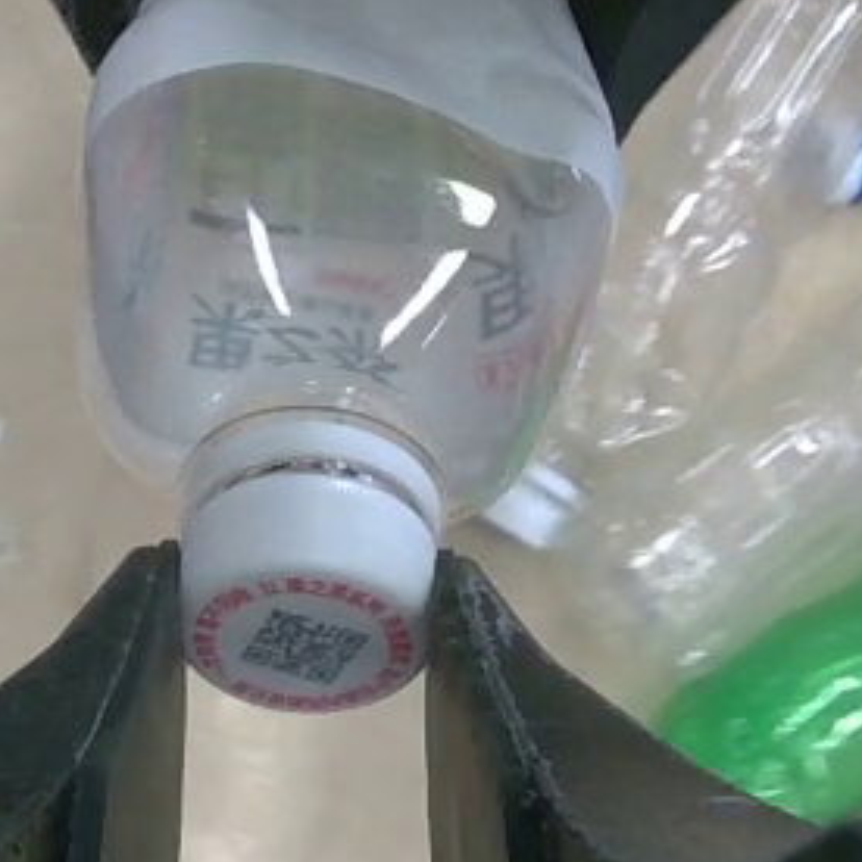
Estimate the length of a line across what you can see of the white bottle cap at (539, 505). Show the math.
Real size ≈ 2.4 cm
Edge pixels: (510, 535), (567, 478)
Apparent size = √((567 − 510)² + (535 − 478)²) = 81 px
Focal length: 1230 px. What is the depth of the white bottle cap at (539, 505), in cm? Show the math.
Distance from the camera = focal length × real size / apparent size = 1230 × 2.4 / 81 = 36.4 cm
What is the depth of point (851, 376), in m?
0.373
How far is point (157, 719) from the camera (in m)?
0.093
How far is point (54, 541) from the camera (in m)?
0.368
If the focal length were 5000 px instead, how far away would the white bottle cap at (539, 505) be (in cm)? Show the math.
Distance from the camera = focal length × real size / apparent size = 5000 × 2.4 / 81 = 148.1 cm
